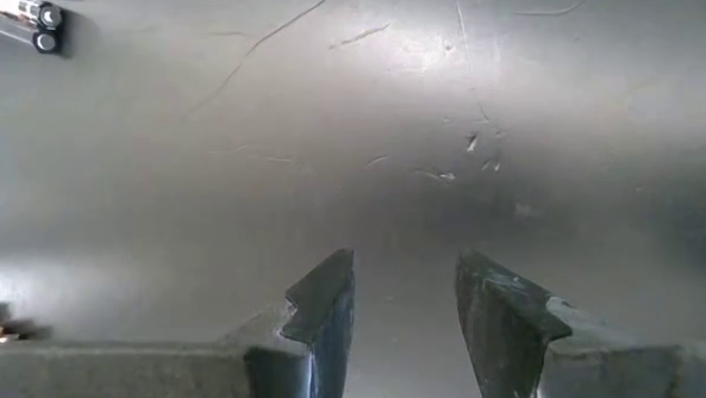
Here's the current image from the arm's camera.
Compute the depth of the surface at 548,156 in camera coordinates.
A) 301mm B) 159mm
B

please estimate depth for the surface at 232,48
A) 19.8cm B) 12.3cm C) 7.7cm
A

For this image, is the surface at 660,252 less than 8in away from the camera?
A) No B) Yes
B

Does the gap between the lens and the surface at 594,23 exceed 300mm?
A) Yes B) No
B

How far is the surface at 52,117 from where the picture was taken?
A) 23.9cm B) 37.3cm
A

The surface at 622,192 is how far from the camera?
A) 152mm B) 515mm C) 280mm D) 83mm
A

